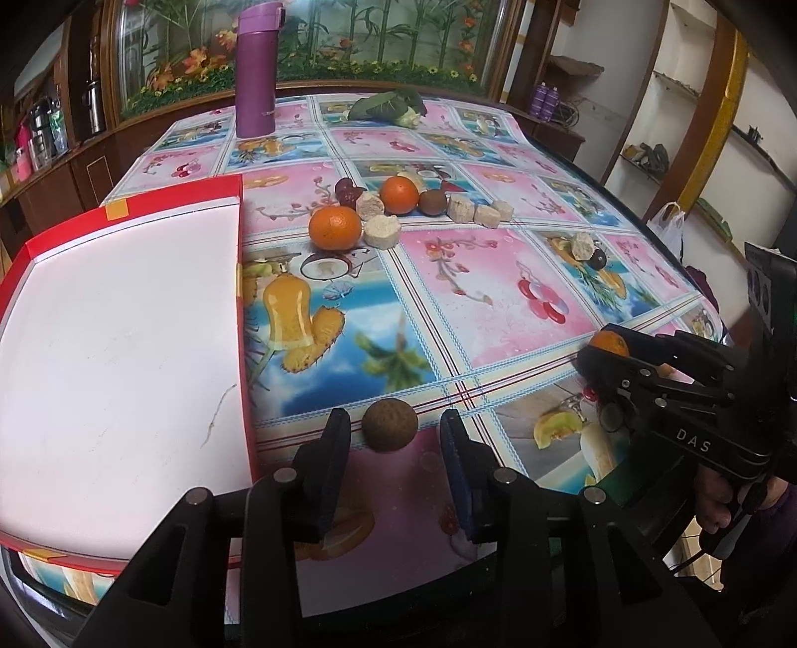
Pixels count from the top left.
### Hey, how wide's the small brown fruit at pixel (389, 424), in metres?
~0.025 metres.

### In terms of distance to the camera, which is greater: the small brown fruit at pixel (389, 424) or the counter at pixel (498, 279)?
The counter.

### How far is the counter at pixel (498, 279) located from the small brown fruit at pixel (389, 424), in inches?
~5.6 inches.

